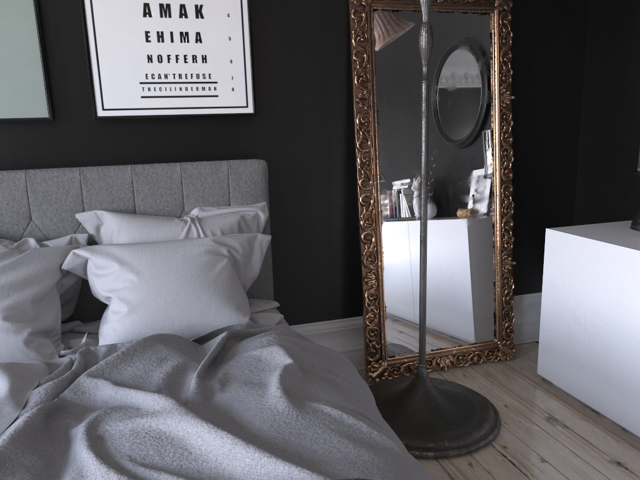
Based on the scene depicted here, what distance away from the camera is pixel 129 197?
2663 millimetres

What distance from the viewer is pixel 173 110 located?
2.75 meters

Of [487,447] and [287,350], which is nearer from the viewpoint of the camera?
[287,350]

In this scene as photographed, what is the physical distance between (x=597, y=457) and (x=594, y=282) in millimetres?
801

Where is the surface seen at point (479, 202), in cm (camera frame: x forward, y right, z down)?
(328, 94, -29)

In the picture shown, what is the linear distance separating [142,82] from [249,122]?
1.84 feet

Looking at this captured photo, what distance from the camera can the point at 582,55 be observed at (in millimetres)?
3438

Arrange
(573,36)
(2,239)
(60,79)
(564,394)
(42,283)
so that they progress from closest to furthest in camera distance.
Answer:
(42,283) < (2,239) < (60,79) < (564,394) < (573,36)

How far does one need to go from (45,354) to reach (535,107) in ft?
9.83

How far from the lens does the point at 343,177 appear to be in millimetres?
3140

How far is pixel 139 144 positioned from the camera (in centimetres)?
279

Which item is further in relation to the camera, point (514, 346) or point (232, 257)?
point (514, 346)

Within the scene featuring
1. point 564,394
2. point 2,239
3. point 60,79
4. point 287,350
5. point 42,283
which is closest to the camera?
point 287,350

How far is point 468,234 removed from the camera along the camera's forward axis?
3.29m

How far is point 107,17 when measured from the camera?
8.49 feet

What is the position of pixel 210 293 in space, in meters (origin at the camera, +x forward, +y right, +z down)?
(2.26, -0.45, 0.17)

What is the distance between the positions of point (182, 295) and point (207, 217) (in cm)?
63

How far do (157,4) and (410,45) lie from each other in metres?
1.34

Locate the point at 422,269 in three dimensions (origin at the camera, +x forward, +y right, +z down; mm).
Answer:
(2636, 486, 89)

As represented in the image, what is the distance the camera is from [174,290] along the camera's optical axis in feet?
7.26

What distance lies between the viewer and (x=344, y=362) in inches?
85.3

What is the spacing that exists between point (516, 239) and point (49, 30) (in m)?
2.87
